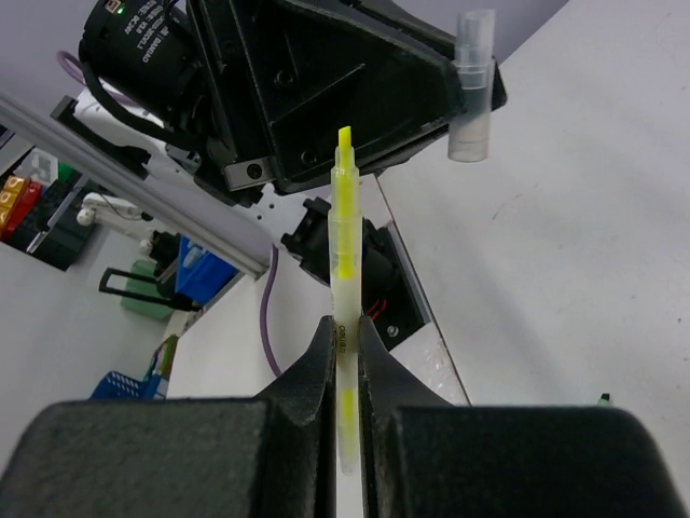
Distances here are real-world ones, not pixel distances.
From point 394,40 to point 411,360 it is 39 centimeters.
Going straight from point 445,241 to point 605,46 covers 30 centimeters.
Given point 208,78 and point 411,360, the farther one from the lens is point 411,360.
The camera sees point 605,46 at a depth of 50 centimeters.
